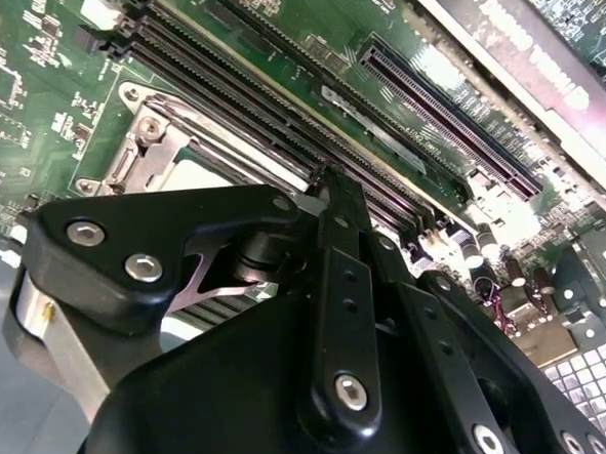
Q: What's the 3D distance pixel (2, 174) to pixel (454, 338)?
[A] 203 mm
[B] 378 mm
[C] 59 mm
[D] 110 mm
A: [A]
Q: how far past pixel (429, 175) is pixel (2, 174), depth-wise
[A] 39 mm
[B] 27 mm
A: [A]
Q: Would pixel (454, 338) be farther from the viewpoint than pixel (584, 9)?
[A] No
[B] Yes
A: [A]
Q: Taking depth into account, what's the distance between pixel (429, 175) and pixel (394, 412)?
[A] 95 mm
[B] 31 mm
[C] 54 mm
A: [A]
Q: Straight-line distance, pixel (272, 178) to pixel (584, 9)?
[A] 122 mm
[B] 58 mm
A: [A]
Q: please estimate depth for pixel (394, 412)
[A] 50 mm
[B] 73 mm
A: [B]
